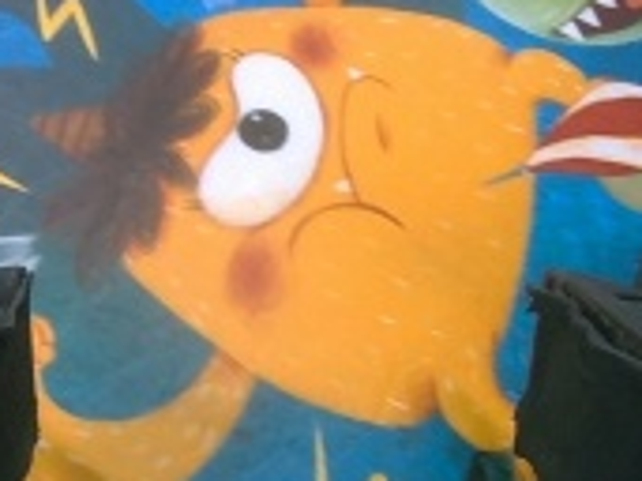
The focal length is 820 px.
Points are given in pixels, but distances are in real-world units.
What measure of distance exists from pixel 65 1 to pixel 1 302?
8.5 centimetres

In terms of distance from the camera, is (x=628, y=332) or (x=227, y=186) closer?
(x=628, y=332)

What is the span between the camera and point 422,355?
0.117m

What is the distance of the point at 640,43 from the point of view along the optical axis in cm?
17.0

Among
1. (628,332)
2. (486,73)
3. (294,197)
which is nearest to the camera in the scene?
(628,332)

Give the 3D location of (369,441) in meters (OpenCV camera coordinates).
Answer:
(0.006, 0.026, 0.107)

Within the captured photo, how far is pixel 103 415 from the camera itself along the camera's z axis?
0.102 meters

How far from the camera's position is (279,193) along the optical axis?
12.9 cm

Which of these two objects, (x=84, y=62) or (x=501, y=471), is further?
(x=84, y=62)

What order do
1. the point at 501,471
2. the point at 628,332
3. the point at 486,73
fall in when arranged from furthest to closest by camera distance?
the point at 486,73 > the point at 501,471 > the point at 628,332

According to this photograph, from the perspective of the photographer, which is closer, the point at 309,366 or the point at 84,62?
the point at 309,366

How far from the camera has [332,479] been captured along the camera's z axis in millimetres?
102

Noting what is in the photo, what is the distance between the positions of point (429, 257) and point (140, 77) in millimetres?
58

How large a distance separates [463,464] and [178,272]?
0.047 meters

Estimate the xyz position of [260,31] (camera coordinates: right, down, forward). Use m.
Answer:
(-0.011, -0.038, 0.151)

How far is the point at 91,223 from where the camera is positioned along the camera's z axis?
0.119 metres

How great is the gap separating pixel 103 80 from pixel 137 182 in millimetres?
23

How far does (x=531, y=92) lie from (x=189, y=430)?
0.090 metres

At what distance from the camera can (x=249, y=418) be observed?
0.105 m

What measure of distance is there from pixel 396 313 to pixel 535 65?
6.4 centimetres

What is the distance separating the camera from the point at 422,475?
0.105 metres

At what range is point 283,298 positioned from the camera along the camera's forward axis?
0.118 meters

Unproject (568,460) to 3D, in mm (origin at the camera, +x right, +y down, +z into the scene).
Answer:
(26, 23, 89)
